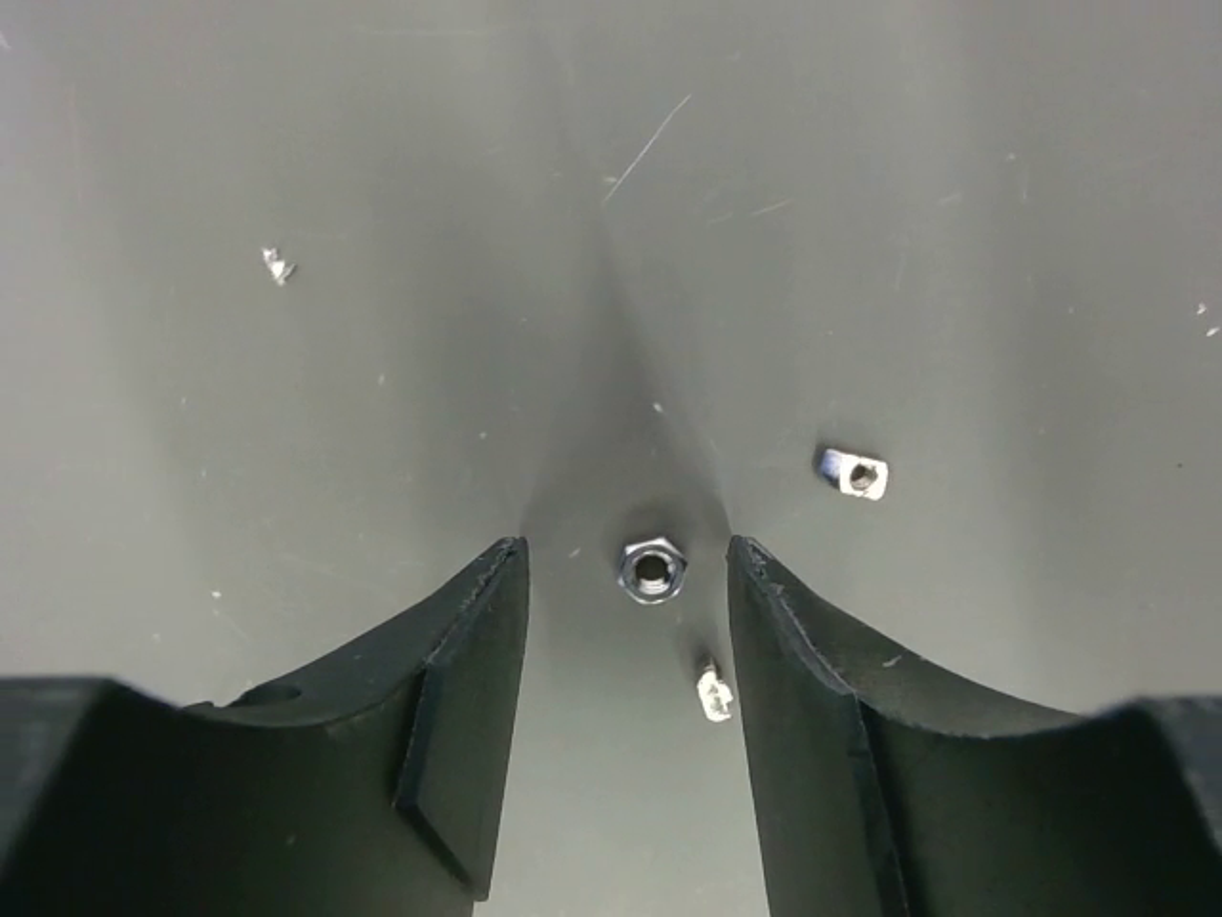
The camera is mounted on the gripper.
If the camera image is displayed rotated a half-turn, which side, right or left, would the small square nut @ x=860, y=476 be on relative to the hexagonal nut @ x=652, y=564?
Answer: left
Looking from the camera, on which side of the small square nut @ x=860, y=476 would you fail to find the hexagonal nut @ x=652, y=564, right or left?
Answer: right
